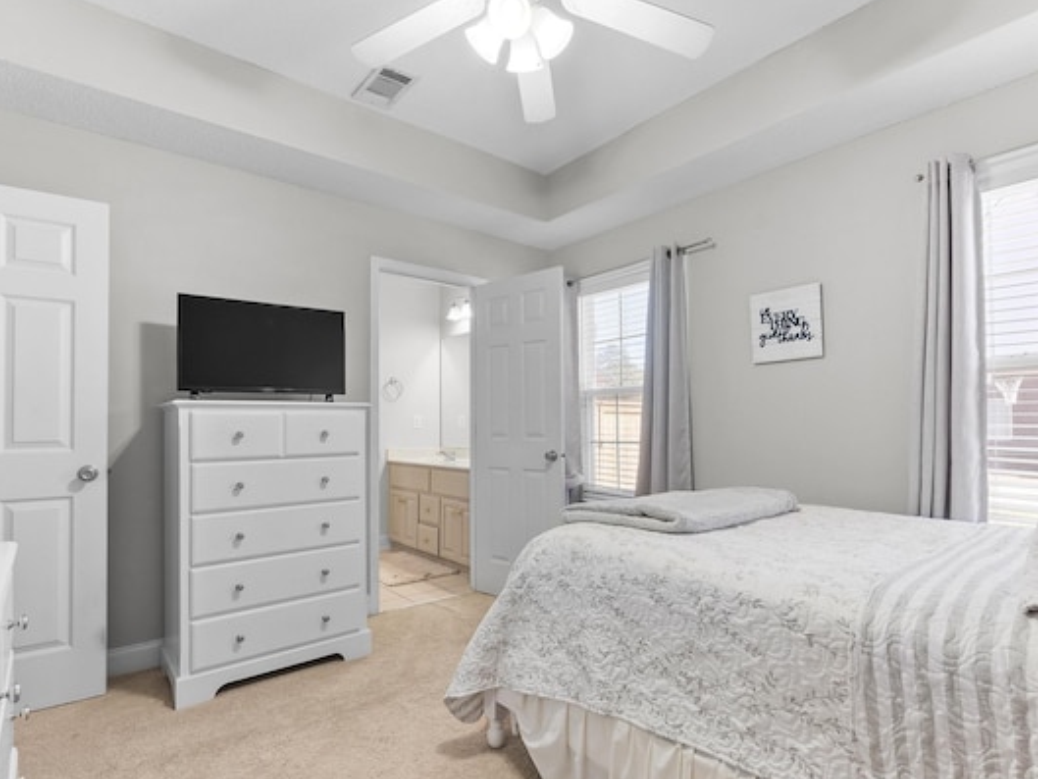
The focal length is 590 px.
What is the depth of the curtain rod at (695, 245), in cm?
343.9
